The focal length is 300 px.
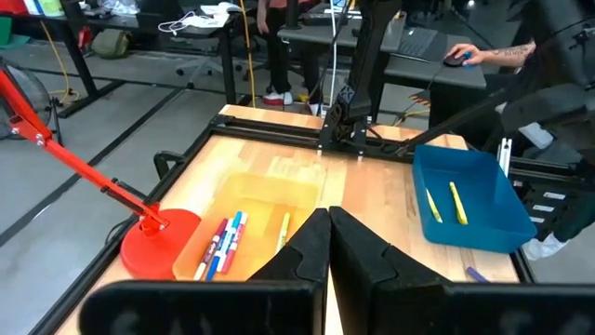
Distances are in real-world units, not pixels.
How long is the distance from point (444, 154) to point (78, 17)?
8.259 feet

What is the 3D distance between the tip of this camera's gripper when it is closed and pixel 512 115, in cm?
30.3

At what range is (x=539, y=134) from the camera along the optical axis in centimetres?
134.3

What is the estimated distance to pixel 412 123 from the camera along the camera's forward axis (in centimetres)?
277.1

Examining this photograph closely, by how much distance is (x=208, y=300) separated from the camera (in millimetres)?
35

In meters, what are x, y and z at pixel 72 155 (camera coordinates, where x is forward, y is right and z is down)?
(0.458, -0.349, -0.023)

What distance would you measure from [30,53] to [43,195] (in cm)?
305.6

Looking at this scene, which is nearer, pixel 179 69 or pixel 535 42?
pixel 535 42

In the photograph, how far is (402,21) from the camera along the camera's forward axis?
140.5 cm

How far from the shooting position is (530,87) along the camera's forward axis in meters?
0.594

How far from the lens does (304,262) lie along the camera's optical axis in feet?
0.214

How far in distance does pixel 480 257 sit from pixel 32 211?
2.232 m

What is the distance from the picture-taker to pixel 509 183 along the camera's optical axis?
626 mm

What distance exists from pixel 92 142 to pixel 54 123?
45.0 centimetres

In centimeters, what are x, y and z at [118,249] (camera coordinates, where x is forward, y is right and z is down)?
(52.7, -32.0, 14.0)

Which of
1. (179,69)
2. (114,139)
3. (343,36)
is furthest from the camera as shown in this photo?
(179,69)

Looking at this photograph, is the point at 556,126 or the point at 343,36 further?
the point at 343,36

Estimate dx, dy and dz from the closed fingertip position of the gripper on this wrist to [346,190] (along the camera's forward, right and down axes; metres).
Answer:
(0.578, 0.096, 0.026)

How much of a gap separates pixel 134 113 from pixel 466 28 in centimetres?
401.0

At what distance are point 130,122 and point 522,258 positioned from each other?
2821mm

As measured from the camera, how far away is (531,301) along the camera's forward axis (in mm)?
35

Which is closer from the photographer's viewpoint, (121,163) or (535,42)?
(535,42)

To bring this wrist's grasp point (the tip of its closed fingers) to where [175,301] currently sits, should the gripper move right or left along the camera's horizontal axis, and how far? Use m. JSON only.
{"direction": "left", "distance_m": 0.025}

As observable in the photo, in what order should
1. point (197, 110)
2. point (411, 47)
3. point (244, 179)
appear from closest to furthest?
point (244, 179), point (411, 47), point (197, 110)

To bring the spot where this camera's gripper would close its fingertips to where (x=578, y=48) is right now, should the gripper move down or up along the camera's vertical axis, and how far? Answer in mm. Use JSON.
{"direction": "up", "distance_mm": 142}

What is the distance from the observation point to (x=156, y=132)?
246.1 centimetres

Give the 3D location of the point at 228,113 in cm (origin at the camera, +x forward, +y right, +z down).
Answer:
(94.1, -22.4, -18.0)
